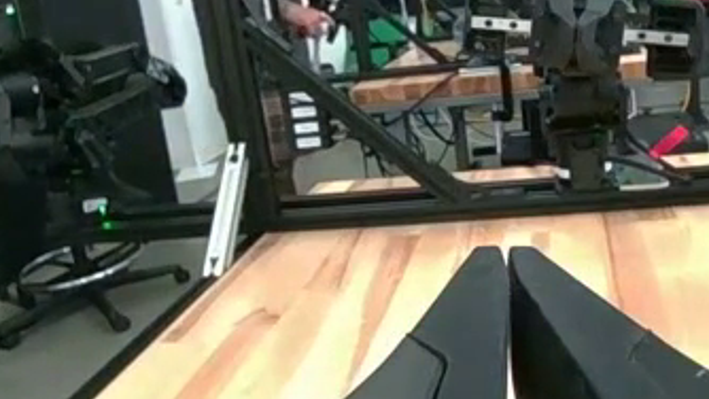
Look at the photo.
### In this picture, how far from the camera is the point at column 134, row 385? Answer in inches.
Approx. 20.9 in

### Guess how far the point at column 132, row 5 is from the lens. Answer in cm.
Approx. 356.2 cm

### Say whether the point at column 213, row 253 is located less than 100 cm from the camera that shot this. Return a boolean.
True

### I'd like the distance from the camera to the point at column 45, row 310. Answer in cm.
Approx. 276.2 cm

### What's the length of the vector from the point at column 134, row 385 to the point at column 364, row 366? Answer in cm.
Approx. 16.9 cm

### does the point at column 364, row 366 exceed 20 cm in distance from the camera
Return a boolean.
True

